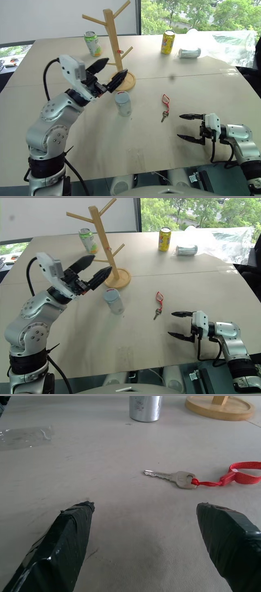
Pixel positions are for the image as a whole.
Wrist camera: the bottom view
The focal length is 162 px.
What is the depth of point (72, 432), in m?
0.226
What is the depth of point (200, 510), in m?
0.098
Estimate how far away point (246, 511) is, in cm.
13.5
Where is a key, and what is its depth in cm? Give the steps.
Pixel: (173, 477)
Edges: (143, 473), (191, 481)
Size in the image = √((191 - 143)² + (481 - 473)²) = 49 px
True size ≈ 4.8 cm
Depth = focal length · true size / size in the image = 162 · 4.8 / 49 = 15.9 cm
